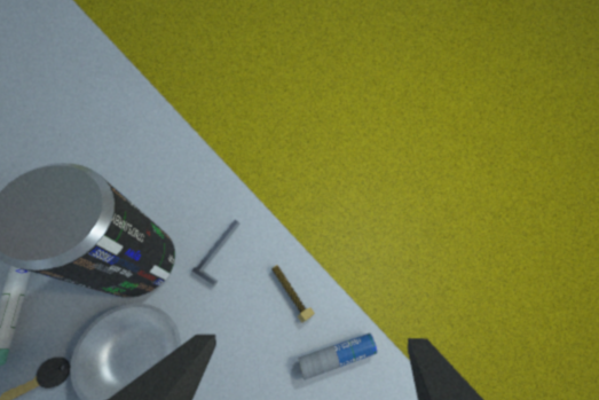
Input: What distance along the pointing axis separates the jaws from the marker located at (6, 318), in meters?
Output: 0.131 m in the pointing direction.
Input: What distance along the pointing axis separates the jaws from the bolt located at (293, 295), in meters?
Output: 0.172 m in the pointing direction.
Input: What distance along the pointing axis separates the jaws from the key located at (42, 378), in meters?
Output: 0.115 m in the pointing direction.
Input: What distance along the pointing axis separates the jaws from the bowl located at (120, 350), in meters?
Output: 0.132 m in the pointing direction.
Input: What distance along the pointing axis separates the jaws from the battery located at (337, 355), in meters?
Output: 0.138 m in the pointing direction.
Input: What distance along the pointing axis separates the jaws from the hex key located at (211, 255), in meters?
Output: 0.187 m in the pointing direction.
